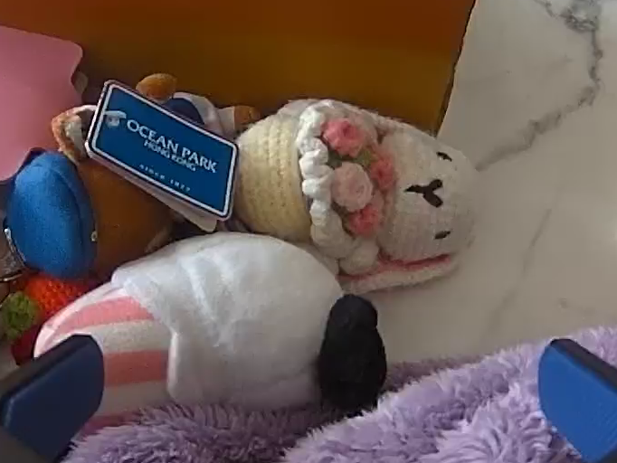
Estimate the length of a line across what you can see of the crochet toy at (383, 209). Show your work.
True span ≈ 11.6 cm
Opposite edges: (244, 132), (459, 252)
Apparent span = √((459 − 244)² + (252 − 132)²) = 246 px
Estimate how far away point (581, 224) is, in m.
0.353
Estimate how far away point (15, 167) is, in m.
0.258
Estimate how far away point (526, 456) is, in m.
0.161
